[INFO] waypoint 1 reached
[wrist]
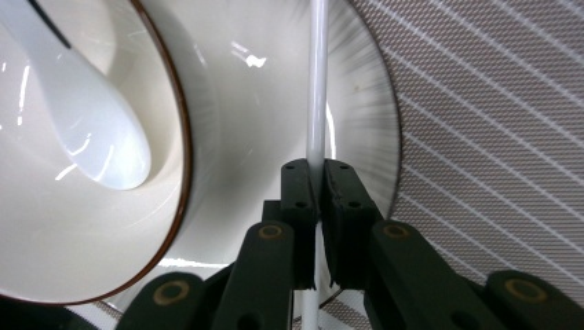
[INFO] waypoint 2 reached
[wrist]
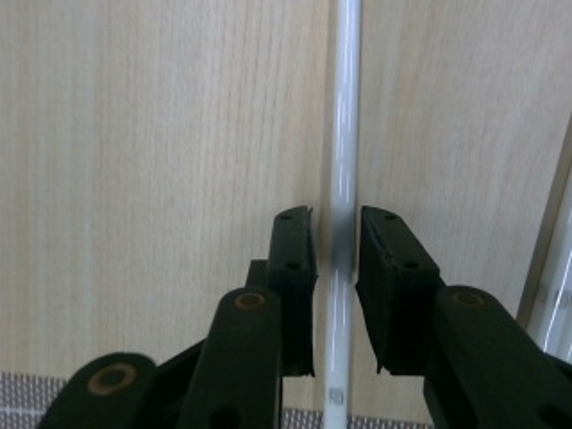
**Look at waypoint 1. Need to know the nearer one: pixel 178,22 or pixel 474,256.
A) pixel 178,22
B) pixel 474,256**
A

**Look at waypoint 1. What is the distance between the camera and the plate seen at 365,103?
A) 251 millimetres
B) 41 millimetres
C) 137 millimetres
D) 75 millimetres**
C

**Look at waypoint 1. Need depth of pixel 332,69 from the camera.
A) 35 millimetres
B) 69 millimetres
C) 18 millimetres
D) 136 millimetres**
D

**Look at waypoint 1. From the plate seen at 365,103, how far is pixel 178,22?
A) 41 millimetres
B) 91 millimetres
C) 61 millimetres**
B

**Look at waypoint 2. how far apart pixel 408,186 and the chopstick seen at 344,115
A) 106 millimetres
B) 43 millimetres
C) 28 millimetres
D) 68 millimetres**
C

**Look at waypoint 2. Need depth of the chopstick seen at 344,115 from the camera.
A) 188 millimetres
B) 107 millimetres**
B

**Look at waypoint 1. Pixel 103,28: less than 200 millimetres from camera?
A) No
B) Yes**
B

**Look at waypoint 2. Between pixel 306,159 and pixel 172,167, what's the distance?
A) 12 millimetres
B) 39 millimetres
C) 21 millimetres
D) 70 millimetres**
B

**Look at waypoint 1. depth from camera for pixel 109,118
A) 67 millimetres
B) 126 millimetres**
B

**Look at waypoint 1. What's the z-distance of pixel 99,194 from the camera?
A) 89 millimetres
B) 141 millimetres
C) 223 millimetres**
B

